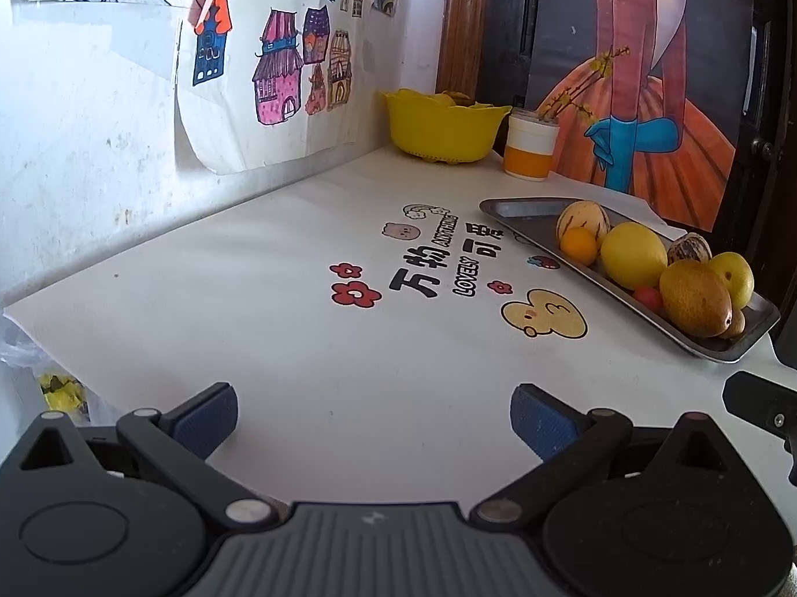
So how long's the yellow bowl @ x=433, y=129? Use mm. The estimate for the length of the yellow bowl @ x=433, y=129 is 164 millimeters.
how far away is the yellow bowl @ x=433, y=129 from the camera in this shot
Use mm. The depth of the yellow bowl @ x=433, y=129 is 592 millimeters.
